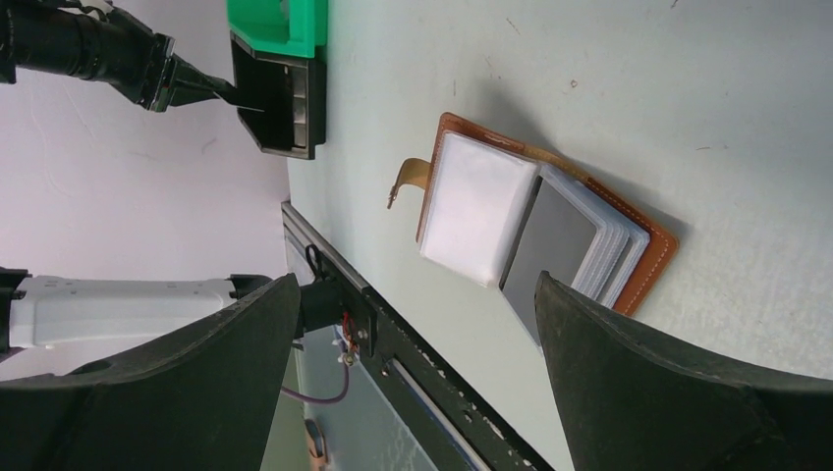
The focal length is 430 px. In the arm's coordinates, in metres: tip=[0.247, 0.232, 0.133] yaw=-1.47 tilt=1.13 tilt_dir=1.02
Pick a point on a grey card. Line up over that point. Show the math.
Grey card: pixel (549, 245)
Spot straight below the gripper: (599, 239)
Gap right in the picture ≈ -0.033 m
Gap up in the picture ≈ -0.014 m
Picture right, in the arm's axes = (cos(yaw), sin(yaw)) = (cos(-1.47), sin(-1.47)) = (0.101, -0.995)
Picture up, in the arm's axes = (-sin(yaw), cos(yaw)) = (0.995, 0.101)
Move = gap right · picture right + gap up · picture up = -0.033 · (0.101, -0.995) + (-0.014) · (0.995, 0.101) = (-0.017, 0.031) m
New position = tip + move = (0.247, 0.232) + (-0.017, 0.031) = (0.230, 0.263) m
Length of the move = √((-0.017)² + 0.031²) = 0.035 m
Already lined up (within 0.02 m)? 0.035 ≥ 0.02, so no
